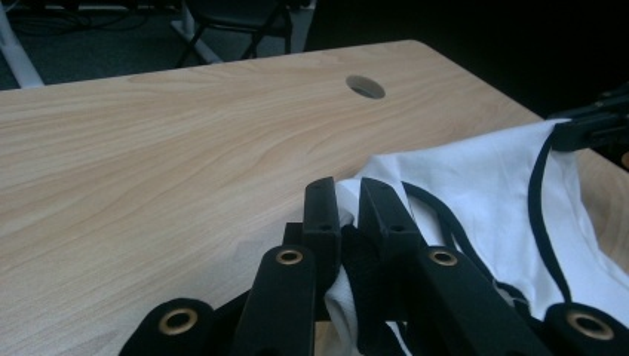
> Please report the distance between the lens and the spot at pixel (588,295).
23.9 centimetres
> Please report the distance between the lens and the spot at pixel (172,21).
181.9 centimetres
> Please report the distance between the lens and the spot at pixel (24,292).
14.3 centimetres
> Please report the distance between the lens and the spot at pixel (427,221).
24.0 centimetres
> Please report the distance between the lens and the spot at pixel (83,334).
13.9 centimetres
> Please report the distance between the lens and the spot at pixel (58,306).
14.4 centimetres
